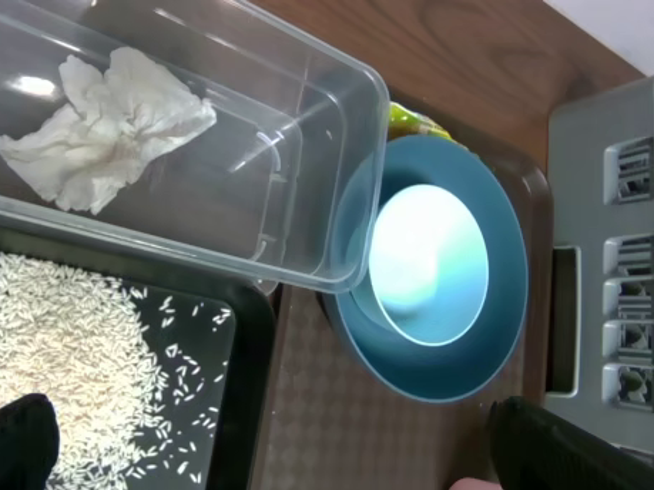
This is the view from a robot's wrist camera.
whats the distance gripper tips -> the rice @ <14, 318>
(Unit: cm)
The rice @ <14, 318> sits 21.7 cm from the gripper's fingertips.
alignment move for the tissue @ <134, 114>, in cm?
For the TCP to aim directly at the tissue @ <134, 114>, the required in-plane correction is 8.1 cm to the left and 2.8 cm up.
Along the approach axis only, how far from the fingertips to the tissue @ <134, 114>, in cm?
The axial distance from the jaws to the tissue @ <134, 114> is 20.9 cm.
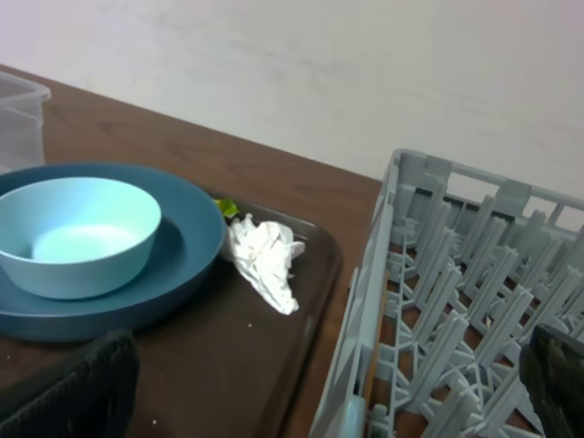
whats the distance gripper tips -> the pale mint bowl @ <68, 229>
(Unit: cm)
The pale mint bowl @ <68, 229> sits 33.4 cm from the gripper's fingertips.
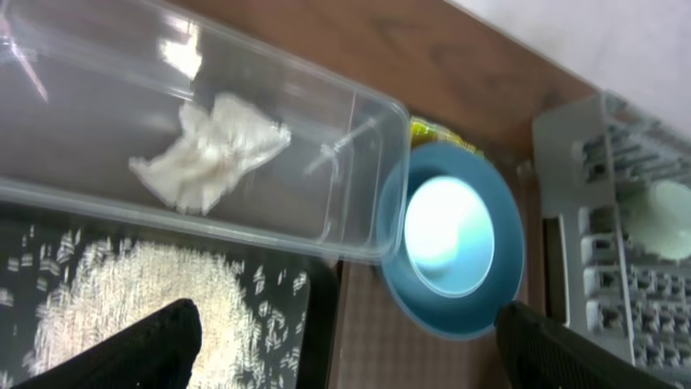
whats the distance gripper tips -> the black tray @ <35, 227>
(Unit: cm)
The black tray @ <35, 227> sits 26.6 cm from the gripper's fingertips.
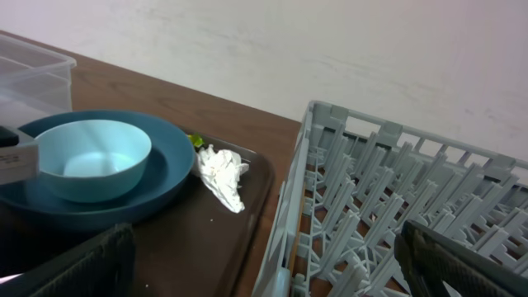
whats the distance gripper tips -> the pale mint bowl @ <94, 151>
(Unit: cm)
The pale mint bowl @ <94, 151> sits 33.3 cm from the gripper's fingertips.
